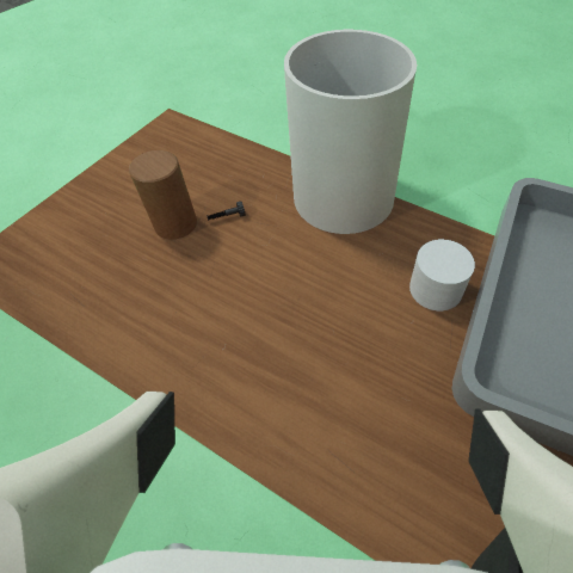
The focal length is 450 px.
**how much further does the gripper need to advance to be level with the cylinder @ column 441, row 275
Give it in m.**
0.176 metres

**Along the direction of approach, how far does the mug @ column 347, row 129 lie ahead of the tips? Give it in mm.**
180 millimetres

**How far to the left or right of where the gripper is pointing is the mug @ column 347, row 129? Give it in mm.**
Right 11 millimetres

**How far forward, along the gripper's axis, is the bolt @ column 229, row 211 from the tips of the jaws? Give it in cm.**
24.8 centimetres

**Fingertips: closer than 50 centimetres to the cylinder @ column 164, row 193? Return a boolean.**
True

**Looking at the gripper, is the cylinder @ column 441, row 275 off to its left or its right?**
Right

